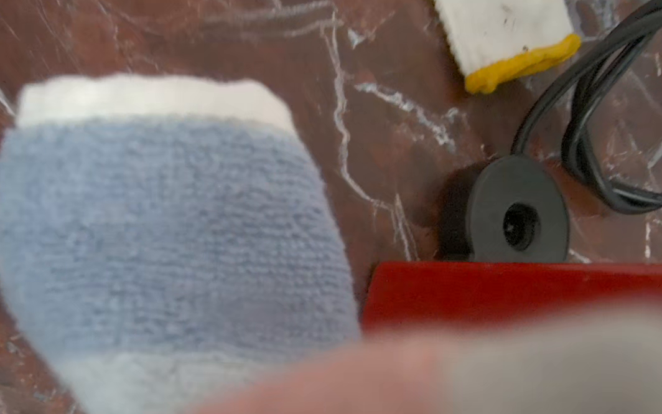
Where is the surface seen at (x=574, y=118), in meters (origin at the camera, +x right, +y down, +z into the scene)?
(0.117, -0.038, 0.226)

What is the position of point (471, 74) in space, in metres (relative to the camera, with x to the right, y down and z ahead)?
(0.061, -0.054, 0.206)

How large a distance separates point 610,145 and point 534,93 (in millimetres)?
58

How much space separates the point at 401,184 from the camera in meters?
0.193

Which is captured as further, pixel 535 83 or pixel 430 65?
pixel 535 83

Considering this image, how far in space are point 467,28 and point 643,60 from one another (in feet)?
0.438

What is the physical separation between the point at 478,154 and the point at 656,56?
14.7 centimetres

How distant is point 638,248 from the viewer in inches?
10.09

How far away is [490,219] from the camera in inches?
7.41

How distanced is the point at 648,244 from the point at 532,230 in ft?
0.349

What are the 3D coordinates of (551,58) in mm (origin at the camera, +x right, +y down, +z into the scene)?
(102, -64, 220)

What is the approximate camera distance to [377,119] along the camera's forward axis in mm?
191

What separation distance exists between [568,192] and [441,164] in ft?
0.268

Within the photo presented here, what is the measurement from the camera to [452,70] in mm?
212

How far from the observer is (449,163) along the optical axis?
20.6 centimetres

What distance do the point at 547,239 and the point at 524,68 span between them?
7.4 centimetres

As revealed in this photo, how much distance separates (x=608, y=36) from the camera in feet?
0.679

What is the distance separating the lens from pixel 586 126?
225mm

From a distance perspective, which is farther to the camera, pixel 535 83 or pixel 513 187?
pixel 535 83

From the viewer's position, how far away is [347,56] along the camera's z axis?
188 millimetres
